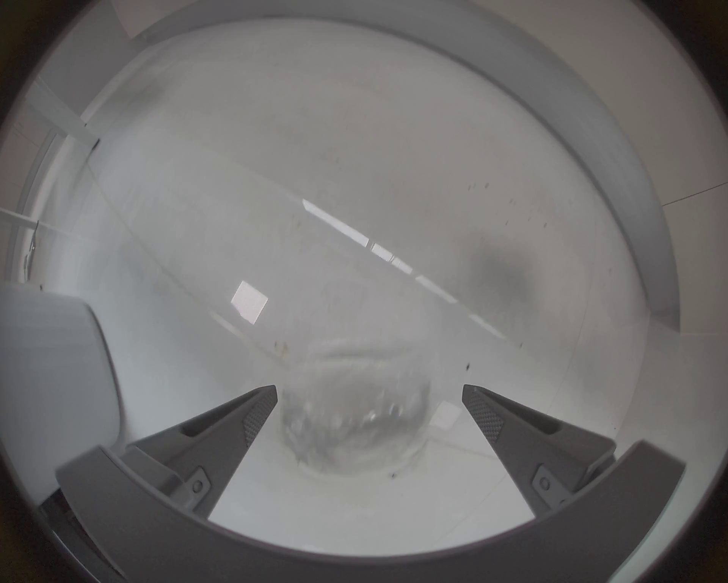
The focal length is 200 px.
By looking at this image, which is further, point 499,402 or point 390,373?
point 390,373

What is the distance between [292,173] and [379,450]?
0.211m

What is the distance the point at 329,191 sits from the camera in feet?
0.414

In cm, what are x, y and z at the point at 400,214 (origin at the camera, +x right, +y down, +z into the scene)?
(2.5, -5.4, 13.0)

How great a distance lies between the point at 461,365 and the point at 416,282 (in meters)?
0.070

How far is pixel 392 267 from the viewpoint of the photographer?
12.8 centimetres

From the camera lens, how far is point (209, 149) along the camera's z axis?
0.386 ft

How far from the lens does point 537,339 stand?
138mm

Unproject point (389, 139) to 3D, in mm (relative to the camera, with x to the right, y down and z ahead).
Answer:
(20, -123, 134)

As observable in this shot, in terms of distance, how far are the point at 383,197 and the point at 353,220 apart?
0.093 feet

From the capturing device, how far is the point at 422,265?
0.130 m

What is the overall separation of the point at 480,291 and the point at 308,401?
0.144 metres

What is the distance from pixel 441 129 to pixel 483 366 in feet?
0.680

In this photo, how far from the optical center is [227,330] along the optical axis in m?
0.114

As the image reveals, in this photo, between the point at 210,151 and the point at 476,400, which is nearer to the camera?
the point at 476,400

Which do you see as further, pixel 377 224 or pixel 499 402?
pixel 377 224

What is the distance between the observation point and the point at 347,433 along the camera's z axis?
11.7cm

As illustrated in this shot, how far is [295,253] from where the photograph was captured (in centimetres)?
12.2

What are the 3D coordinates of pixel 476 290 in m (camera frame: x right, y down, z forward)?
(0.083, -0.001, 0.134)

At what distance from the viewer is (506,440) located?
0.053 m

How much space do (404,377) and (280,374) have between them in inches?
3.21
